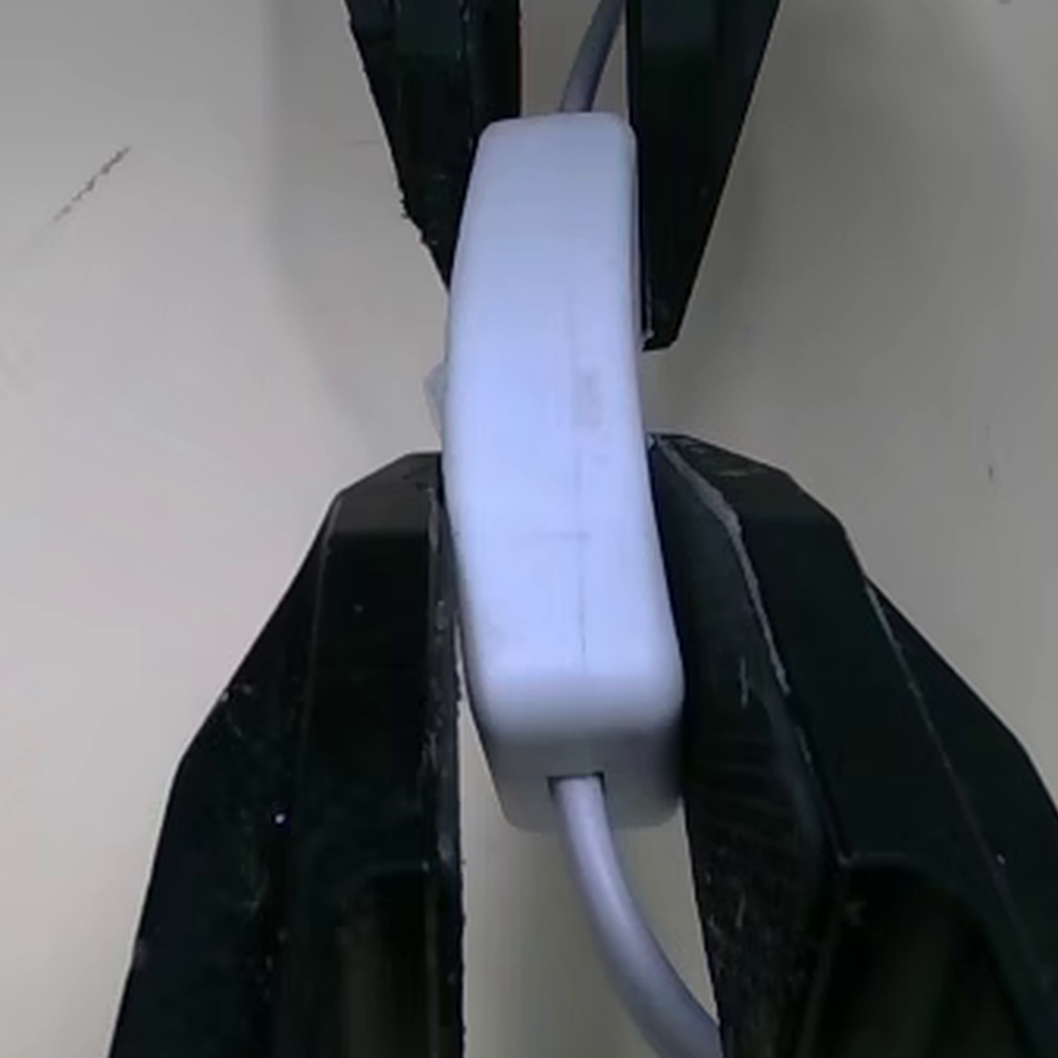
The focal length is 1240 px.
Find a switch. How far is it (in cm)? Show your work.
Pixel: (552, 471)
Opposite edges: (447, 484), (646, 465)
Span in pixels = sqrt((646 - 447)^2 + (484 - 465)^2) = 200 px
Actual span: about 1.3 cm
Distance from the camera = focal length * actual span / span in pixels = 1240 * 1.3 / 200 = 8.1 cm
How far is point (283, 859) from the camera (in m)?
0.061
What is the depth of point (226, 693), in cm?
6.9
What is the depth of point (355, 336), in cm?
17.8
